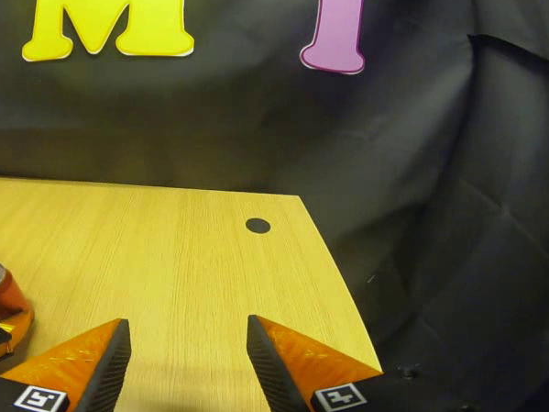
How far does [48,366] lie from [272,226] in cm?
59.0

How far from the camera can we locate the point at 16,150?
1.541 feet

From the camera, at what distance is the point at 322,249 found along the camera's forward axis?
0.622 m

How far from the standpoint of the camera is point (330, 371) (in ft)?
0.322

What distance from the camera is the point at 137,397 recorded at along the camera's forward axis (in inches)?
10.24

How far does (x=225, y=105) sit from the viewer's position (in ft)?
1.812

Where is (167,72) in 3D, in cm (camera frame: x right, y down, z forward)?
(-18.6, -28.9, 47.2)

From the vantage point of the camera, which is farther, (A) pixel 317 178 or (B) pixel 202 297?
(A) pixel 317 178

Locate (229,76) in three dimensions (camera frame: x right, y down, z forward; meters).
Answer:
(-0.072, -0.281, 0.510)

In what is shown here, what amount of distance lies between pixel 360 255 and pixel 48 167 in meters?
0.933

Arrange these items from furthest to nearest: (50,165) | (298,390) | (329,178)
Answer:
(329,178)
(50,165)
(298,390)

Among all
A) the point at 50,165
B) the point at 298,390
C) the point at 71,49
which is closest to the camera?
the point at 298,390

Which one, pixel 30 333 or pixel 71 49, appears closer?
pixel 30 333

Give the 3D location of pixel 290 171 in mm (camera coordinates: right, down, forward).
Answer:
(42, -94, 704)

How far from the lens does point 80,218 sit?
1.662 feet

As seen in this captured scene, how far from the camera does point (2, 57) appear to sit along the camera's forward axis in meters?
0.321

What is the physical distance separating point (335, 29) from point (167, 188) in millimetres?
573

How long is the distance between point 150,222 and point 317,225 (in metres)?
0.457

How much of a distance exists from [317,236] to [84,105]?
594 millimetres

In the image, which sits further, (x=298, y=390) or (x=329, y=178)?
(x=329, y=178)

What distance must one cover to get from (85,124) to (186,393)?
0.588 meters

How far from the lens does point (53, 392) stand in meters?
0.054

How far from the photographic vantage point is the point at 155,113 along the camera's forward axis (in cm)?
52.4
